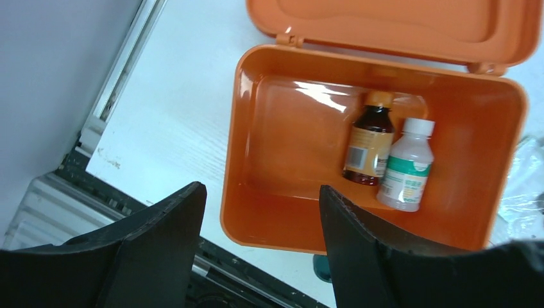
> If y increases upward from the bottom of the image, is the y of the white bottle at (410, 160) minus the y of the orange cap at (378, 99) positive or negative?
Negative
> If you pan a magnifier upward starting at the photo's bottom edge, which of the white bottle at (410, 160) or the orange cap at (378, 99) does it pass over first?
The white bottle
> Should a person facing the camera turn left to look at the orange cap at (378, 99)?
Yes
